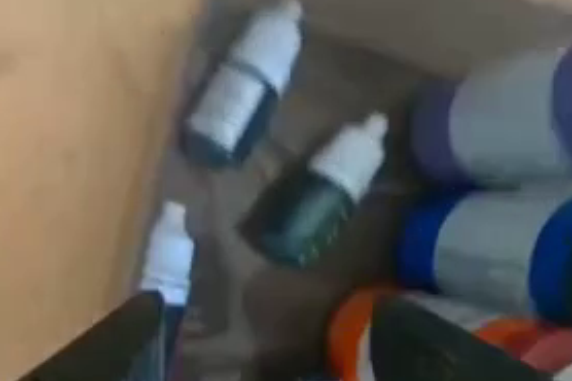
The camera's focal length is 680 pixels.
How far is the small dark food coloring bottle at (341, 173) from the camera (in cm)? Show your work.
Actual size ≈ 5.1 cm
Edge pixels: (263, 252), (385, 130)
Size in pixels = √((385 - 263)² + (252 - 130)²) = 173 px
Depth = focal length · actual size / size in pixels = 680 · 5.1 / 173 = 20.0 cm
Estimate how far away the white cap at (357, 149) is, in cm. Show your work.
Actual size ≈ 1.5 cm
Edge pixels: (336, 135), (380, 166)
Size in pixels = √((380 - 336)² + (166 - 135)²) = 54 px
Depth = focal length · actual size / size in pixels = 680 · 1.5 / 54 = 18.9 cm
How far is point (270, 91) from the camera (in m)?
0.178
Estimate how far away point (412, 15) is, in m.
0.211
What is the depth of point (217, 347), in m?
0.194
